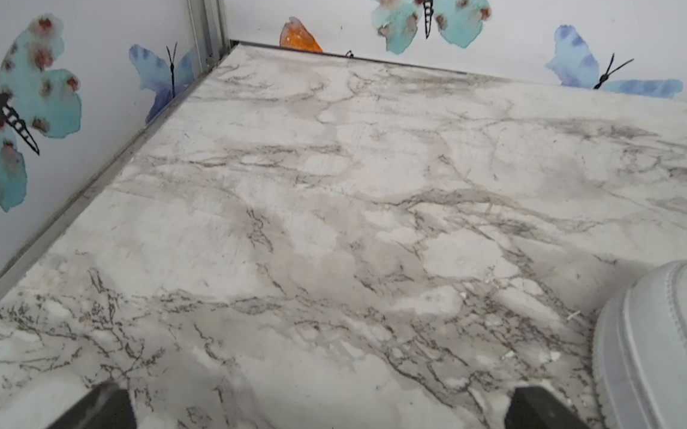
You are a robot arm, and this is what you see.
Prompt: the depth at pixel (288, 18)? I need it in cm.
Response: 47.8

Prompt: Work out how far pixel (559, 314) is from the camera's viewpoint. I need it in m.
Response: 0.245

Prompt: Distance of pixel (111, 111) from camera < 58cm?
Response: Yes.

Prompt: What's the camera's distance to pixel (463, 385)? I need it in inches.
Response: 8.5

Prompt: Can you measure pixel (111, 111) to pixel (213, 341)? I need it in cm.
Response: 28.5

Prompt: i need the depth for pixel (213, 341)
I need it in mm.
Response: 221

